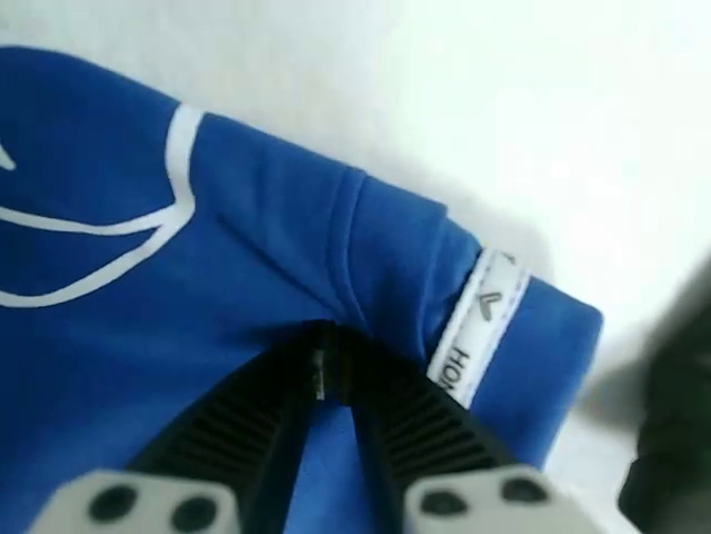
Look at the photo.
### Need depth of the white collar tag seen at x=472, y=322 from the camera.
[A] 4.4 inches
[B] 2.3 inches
A

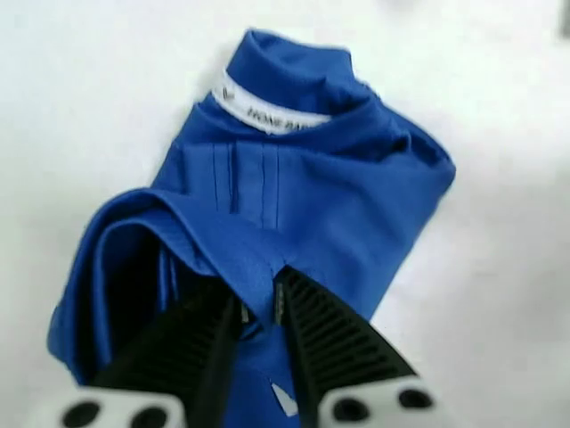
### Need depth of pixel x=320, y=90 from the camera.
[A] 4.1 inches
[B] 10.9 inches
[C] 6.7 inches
C

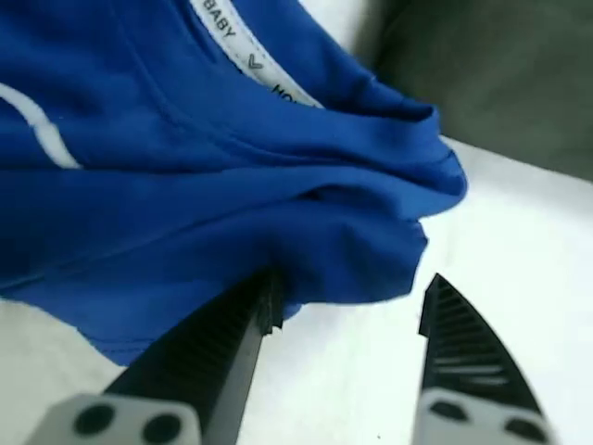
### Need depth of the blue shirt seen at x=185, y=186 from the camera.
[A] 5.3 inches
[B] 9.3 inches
A

